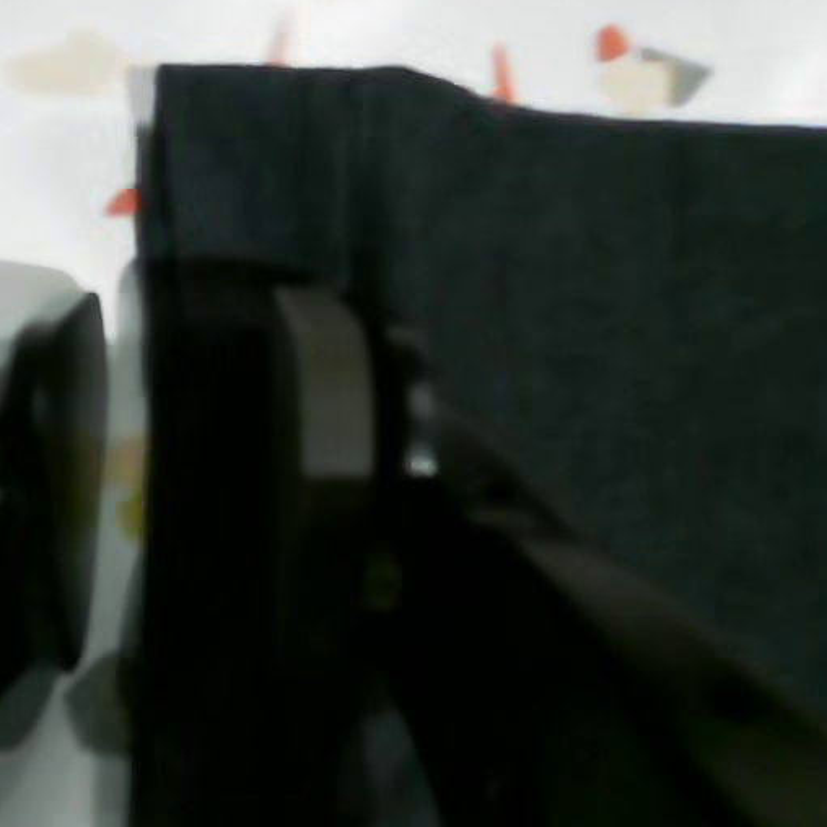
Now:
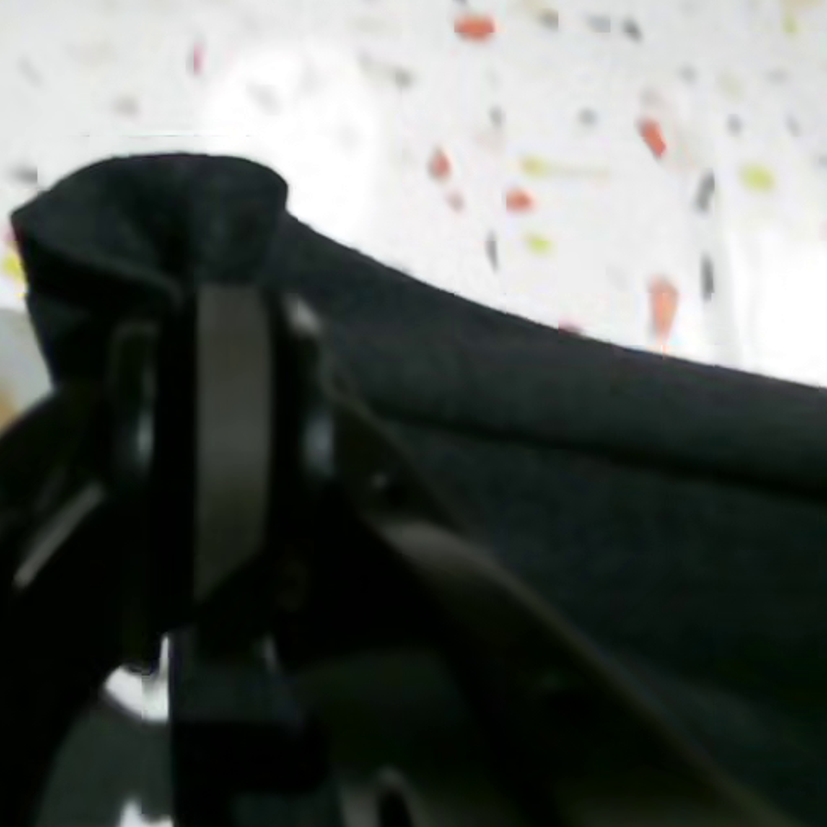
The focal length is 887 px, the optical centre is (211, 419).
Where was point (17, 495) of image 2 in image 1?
on the gripper
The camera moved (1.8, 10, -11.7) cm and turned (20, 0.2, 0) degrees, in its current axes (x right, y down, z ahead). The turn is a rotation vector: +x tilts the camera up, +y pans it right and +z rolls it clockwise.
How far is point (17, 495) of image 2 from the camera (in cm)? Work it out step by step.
Same point in image 1: it moves with the camera, so can't triangulate
Depth by eye ≈ 8.7 cm
